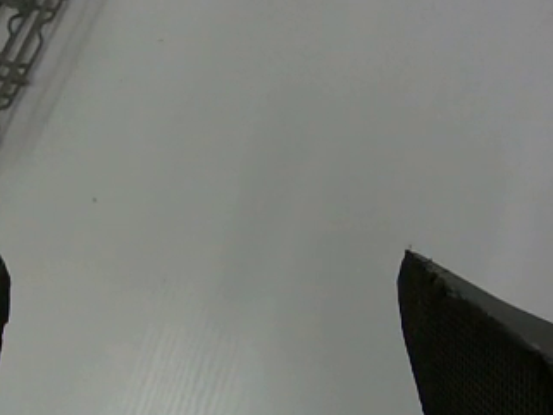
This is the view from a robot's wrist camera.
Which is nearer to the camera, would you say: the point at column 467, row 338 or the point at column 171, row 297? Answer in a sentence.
It's the point at column 467, row 338.
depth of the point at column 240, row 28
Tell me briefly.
About 50.5 cm from the camera.
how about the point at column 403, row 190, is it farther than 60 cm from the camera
no
